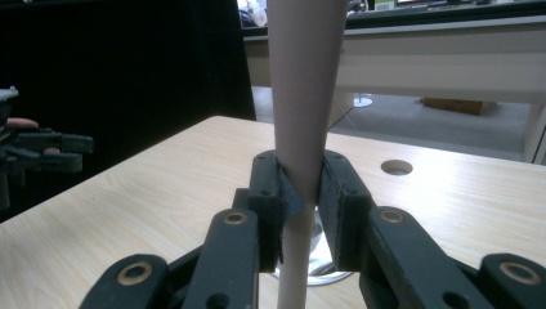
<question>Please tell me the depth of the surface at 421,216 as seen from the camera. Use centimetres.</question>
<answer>35.9</answer>
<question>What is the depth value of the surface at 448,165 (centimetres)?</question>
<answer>44.2</answer>
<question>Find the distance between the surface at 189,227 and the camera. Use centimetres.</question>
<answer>41.3</answer>
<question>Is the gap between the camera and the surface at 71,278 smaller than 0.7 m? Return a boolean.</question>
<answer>True</answer>
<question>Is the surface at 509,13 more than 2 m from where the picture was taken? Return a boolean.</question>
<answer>False</answer>
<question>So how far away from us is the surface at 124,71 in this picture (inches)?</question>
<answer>41.4</answer>
